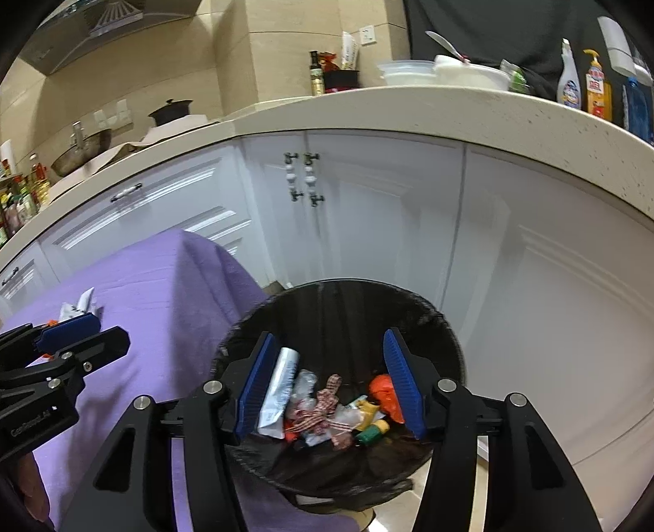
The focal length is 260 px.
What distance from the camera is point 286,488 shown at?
140 millimetres

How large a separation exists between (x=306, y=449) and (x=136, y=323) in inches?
10.08

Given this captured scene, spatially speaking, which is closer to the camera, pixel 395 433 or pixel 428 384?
pixel 428 384

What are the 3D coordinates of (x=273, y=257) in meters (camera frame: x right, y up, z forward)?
(-0.212, 0.036, 0.999)

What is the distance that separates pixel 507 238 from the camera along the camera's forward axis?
242mm

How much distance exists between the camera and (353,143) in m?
0.383

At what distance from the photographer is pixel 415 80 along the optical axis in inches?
20.08

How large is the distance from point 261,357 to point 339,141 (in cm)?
40.4

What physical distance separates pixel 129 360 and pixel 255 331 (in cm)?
17.3

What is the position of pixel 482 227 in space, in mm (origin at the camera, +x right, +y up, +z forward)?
(190, 49, 267)

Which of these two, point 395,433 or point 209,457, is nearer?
point 209,457

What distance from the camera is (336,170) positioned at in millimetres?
452

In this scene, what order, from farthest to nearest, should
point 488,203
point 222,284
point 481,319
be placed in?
point 222,284, point 481,319, point 488,203

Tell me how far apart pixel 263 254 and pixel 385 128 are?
2.649 feet

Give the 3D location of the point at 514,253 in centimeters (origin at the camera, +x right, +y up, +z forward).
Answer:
(22.0, 1.7, 24.0)

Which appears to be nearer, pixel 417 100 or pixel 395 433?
pixel 417 100

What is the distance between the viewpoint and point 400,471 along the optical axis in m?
0.148

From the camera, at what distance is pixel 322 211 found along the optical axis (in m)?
0.555

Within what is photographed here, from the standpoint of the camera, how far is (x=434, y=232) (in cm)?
33.8

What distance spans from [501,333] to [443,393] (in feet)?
1.012

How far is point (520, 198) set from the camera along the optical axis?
0.207m

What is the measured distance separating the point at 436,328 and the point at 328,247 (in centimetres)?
37.7

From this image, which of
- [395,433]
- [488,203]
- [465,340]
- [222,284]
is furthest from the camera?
[222,284]
